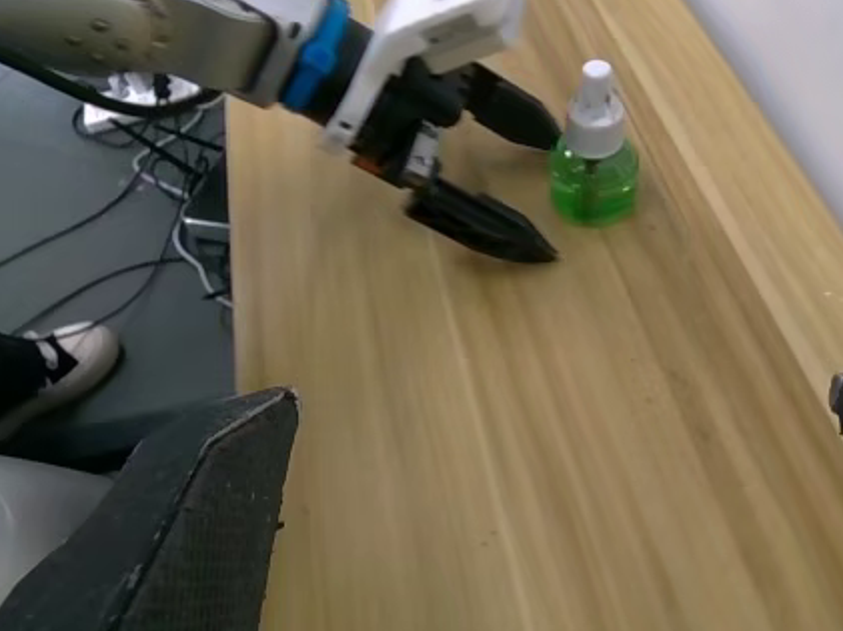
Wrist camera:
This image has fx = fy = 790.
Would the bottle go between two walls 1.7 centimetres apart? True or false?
false
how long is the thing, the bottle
around 7.7 centimetres
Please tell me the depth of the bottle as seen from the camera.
around 36.4 centimetres
